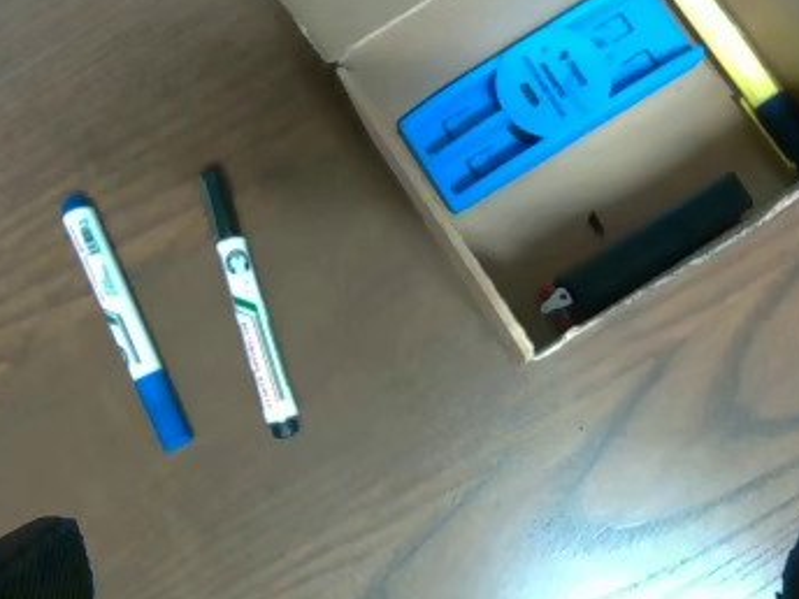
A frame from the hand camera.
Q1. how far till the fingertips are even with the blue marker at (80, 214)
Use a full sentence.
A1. The approach-axis offset between the TCP and the blue marker at (80, 214) is 28.7 cm.

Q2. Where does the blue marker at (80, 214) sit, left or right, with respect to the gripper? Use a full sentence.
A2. To center on the blue marker at (80, 214), the arm must translate left.

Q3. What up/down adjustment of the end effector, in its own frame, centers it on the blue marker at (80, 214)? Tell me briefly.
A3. Move the gripper 5.9 cm down.

